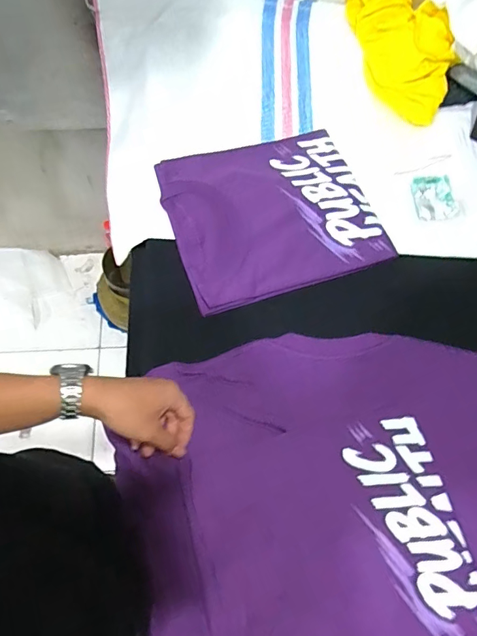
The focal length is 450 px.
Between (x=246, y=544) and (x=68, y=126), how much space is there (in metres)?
1.009

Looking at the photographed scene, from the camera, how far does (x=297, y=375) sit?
632 millimetres

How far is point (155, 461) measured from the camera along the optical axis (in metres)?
0.586

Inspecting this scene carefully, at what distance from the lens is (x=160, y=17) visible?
83.6cm

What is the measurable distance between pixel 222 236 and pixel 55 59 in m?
0.608

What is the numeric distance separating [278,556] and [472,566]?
22.8 centimetres

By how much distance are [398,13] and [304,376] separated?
0.714 meters

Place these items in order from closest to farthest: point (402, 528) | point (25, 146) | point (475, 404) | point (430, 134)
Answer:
point (402, 528), point (475, 404), point (430, 134), point (25, 146)

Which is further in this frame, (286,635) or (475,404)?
(475,404)

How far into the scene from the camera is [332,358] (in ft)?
2.118

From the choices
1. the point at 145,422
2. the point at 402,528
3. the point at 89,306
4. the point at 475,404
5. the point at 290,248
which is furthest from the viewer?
the point at 89,306

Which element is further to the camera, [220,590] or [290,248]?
[290,248]

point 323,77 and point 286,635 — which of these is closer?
point 286,635

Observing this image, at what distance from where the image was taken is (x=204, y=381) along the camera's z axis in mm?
620

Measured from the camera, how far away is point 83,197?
4.224ft

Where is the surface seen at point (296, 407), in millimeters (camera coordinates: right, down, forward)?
(80, 123, 615)

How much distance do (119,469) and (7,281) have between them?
1.130 meters

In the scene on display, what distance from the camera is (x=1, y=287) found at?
1.490 meters

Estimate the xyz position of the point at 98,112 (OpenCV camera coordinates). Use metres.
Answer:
(-0.326, -0.481, 1.052)

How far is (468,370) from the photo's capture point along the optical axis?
0.623 metres

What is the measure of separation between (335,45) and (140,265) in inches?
22.77

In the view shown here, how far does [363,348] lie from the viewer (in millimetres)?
651

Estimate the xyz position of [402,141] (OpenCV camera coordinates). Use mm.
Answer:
(289, -312, 795)
